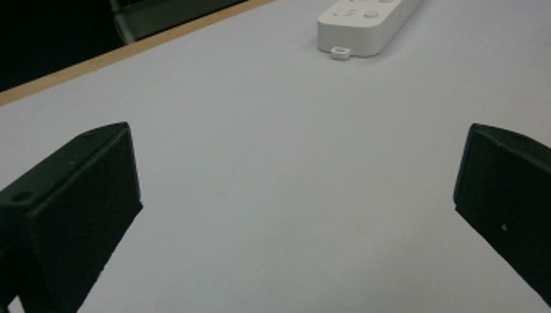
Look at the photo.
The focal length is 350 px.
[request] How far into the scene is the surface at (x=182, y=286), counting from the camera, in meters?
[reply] 0.191 m
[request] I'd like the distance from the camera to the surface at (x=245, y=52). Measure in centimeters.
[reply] 40.6 cm
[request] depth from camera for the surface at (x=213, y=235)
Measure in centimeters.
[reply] 21.3 cm
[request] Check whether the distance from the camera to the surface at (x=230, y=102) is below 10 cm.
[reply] nope
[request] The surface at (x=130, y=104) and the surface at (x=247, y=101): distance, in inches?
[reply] 4.9 in
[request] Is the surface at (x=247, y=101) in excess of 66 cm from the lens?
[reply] nope
